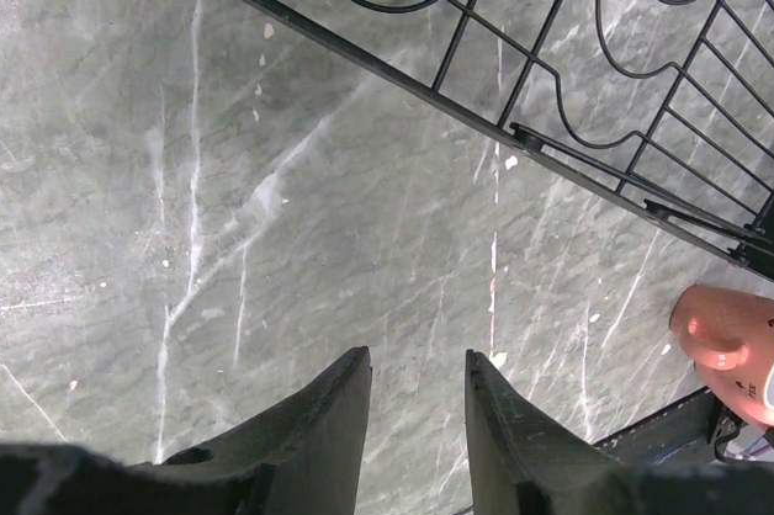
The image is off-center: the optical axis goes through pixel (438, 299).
Question: Starting at the gripper's fingertips, how far do you go along each camera axis (x right, y down, z forward) to get to the pink mug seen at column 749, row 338? Answer in centimeters as x, y, z.
Answer: 20.3, 0.7, 18.5

